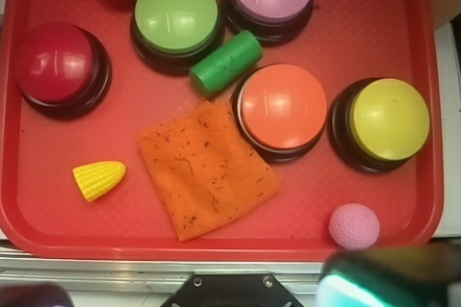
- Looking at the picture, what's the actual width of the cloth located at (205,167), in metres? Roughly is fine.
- Roughly 0.09 m.
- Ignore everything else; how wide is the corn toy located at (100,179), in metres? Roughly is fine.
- Looks like 0.03 m.
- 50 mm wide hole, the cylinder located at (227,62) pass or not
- Yes.
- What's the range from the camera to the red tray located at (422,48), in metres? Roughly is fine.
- Roughly 0.29 m.
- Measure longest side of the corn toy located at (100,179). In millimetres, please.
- Approximately 43 mm.
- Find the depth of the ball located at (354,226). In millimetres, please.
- It's 263 mm away.
